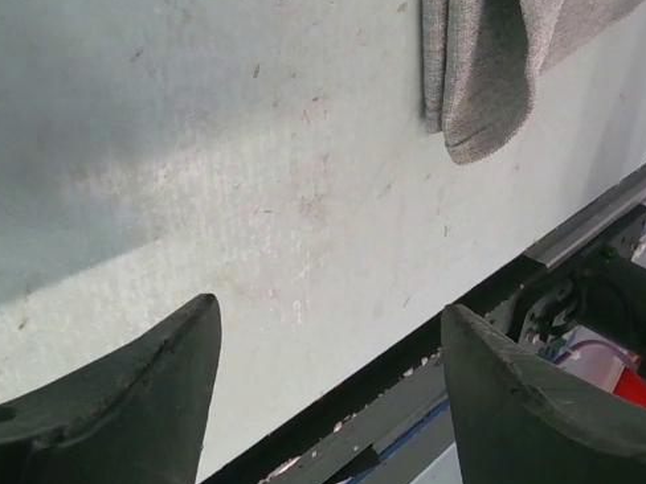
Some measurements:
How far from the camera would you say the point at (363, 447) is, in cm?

~31.8 cm

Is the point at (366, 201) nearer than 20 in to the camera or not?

Yes

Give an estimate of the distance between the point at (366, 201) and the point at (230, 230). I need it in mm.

~63 mm

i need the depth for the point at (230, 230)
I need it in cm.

~18.1 cm

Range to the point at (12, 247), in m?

~0.136 m

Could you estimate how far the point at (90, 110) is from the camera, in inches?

~5.3 in

